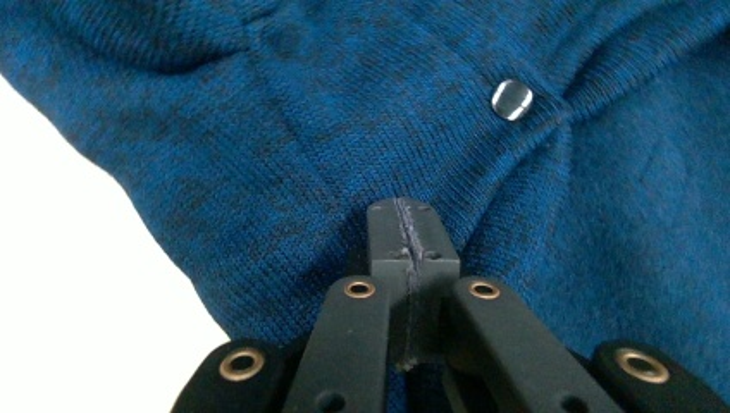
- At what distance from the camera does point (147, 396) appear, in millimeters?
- 105 mm
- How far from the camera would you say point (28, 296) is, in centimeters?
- 10.6 cm
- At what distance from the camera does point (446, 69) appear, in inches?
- 4.2 in
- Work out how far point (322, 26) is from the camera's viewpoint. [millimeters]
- 112 mm
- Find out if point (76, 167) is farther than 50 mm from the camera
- yes
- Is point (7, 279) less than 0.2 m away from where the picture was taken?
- yes
